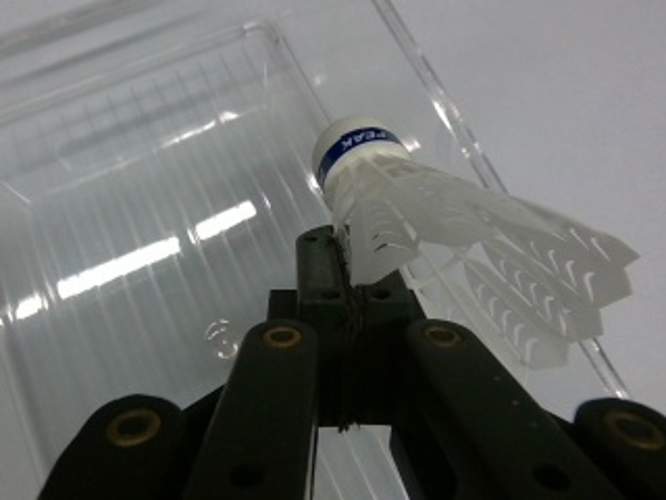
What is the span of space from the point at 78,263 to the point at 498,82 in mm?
194

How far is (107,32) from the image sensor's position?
7.52 inches

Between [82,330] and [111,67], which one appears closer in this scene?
[82,330]

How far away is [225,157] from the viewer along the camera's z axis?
0.184 metres

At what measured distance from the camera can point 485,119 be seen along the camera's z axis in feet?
0.663

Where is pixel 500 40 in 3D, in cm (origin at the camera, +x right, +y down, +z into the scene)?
(7.6, -9.6, 21.4)

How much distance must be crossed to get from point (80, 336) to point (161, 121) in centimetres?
9.2

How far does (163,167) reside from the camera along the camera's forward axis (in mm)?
180

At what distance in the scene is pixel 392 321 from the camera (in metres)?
0.083

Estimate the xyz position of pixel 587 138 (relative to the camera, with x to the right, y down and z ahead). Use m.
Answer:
(0.110, -0.048, 0.205)

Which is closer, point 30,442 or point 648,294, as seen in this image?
point 30,442

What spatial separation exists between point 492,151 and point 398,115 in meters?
0.042

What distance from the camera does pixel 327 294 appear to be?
0.087 metres

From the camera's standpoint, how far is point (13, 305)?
160 millimetres

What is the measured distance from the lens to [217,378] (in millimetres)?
163

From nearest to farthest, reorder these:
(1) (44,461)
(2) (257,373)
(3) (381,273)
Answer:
(2) (257,373) < (3) (381,273) < (1) (44,461)

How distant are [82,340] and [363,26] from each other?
0.179 m
